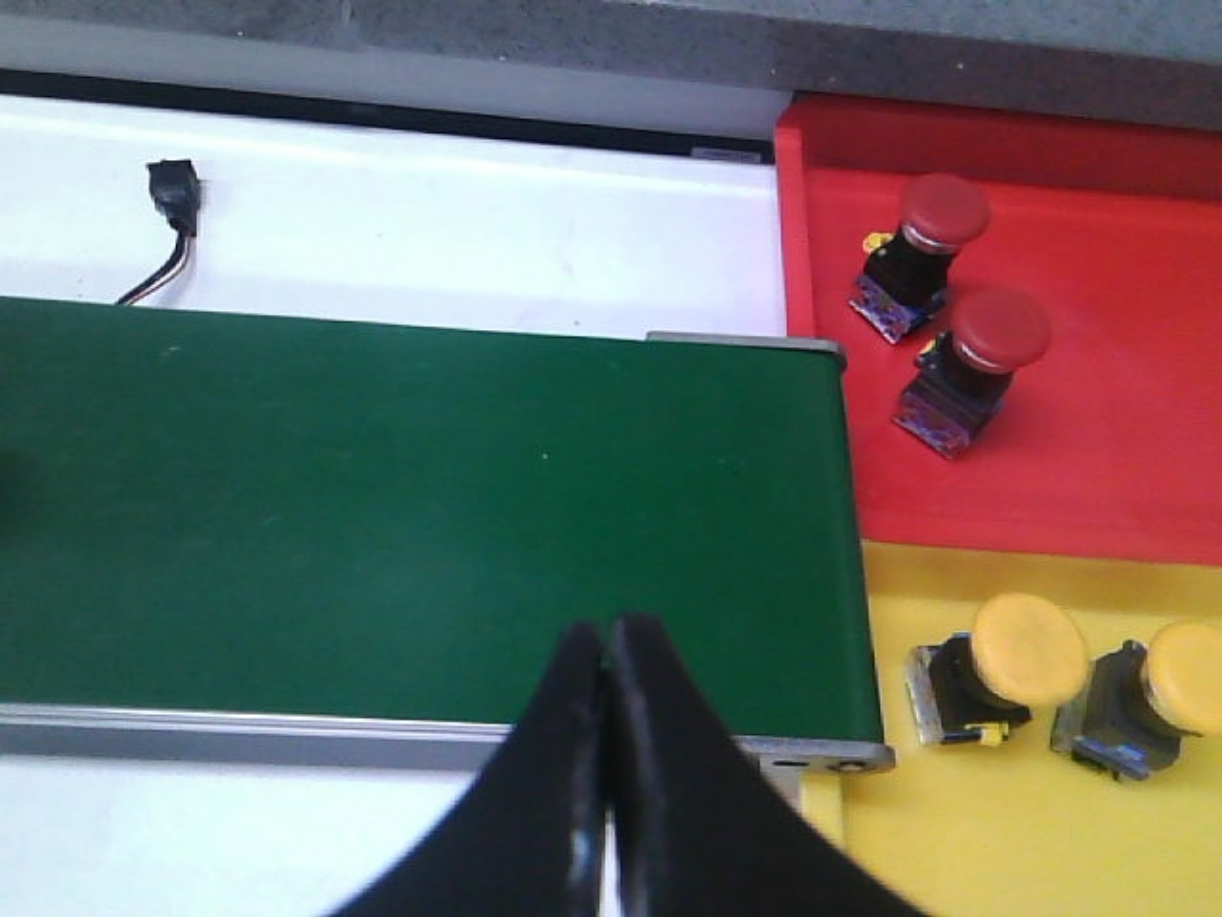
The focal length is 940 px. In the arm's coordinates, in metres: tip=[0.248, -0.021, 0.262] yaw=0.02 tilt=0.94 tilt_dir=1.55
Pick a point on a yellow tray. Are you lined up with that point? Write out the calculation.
Yellow tray: pixel (1012, 830)
Going straight down, the gripper lands: below the image
Offset right in the image ≈ 0.153 m
Offset up in the image ≈ 0.029 m
Image right, in the arm's axes = (cos(yaw), sin(yaw)) = (cos(0.02), sin(0.02)) = (1.000, 0.020)
Image up, in the arm's axes = (-sin(yaw), cos(yaw)) = (-0.020, 1.000)
Move = offset right × image right + offset up × image up = 0.153 × (1.000, 0.020) + 0.029 × (-0.020, 1.000) = (0.152, 0.032) m
New position = tip + move = (0.248, -0.021) + (0.152, 0.032) = (0.400, 0.011) m
Length of the move = √(0.152² + 0.032²) = 0.155 m
Lined up (within 0.02 m)? 0.155 ≥ 0.02, so no
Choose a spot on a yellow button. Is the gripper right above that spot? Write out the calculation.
Yellow button: pixel (1028, 650)
Going straight down, the gripper lands: below the image
Offset right in the image ≈ 0.137 m
Offset up in the image ≈ 0.068 m
Image right, in the arm's axes = (cos(yaw), sin(yaw)) = (cos(0.02), sin(0.02)) = (1.000, 0.020)
Image up, in the arm's axes = (-sin(yaw), cos(yaw)) = (-0.020, 1.000)
Move = offset right × image right + offset up × image up = 0.137 × (1.000, 0.020) + 0.068 × (-0.020, 1.000) = (0.136, 0.071) m
New position = tip + move = (0.248, -0.021) + (0.136, 0.071) = (0.384, 0.050) m
Length of the move = √(0.136² + 0.071²) = 0.153 m
Lined up (within 0.02 m)? 0.153 ≥ 0.02, so no
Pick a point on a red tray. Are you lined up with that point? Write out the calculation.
Red tray: pixel (1096, 463)
Going straight down, the gripper lands: below the image
Offset right in the image ≈ 0.227 m
Offset up in the image ≈ 0.182 m
Image right, in the arm's axes = (cos(yaw), sin(yaw)) = (cos(0.02), sin(0.02)) = (1.000, 0.020)
Image up, in the arm's axes = (-sin(yaw), cos(yaw)) = (-0.020, 1.000)
Move = offset right × image right + offset up × image up = 0.227 × (1.000, 0.020) + 0.182 × (-0.020, 1.000) = (0.223, 0.187) m
New position = tip + move = (0.248, -0.021) + (0.223, 0.187) = (0.471, 0.166) m
Length of the move = √(0.223² + 0.187²) = 0.291 m
Lined up (within 0.02 m)? 0.291 ≥ 0.02, so no
